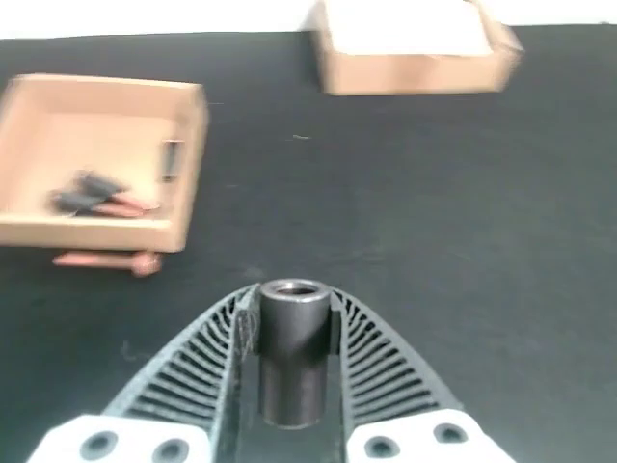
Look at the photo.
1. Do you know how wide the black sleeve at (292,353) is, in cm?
2.1
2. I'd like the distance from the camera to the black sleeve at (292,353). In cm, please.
12.1
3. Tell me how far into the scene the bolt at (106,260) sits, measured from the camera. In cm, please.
34.2
